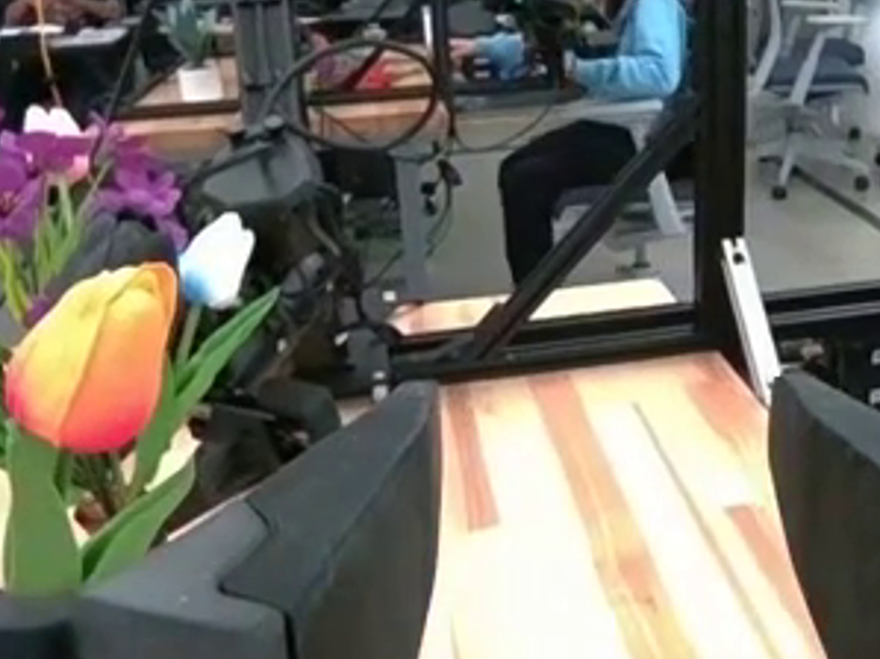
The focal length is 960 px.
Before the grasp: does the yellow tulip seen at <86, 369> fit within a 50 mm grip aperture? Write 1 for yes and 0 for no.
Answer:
1
